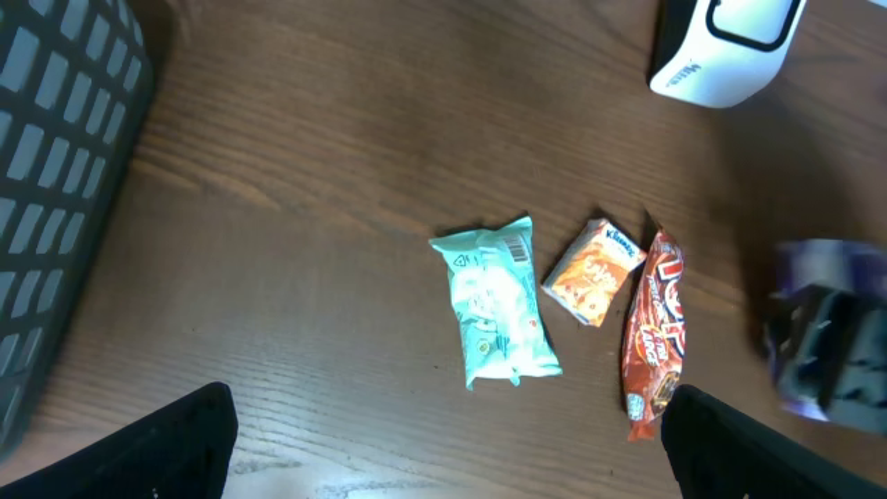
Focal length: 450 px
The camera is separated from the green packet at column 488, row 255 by 340mm.
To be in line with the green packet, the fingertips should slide 31mm to the right.
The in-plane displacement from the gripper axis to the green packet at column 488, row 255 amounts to 31mm to the right and 81mm down.
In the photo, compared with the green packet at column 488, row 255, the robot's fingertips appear lower.
